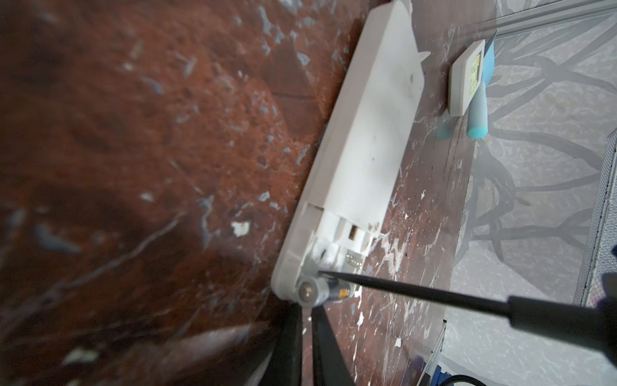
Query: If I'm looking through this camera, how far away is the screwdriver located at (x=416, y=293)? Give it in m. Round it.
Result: 0.08 m
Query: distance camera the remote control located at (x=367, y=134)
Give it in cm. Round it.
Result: 9 cm
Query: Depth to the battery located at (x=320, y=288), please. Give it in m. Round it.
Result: 0.08 m
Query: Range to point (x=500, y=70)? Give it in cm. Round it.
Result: 55 cm
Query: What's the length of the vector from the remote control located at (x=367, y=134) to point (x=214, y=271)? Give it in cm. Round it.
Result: 7 cm
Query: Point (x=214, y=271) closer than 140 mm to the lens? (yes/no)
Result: yes
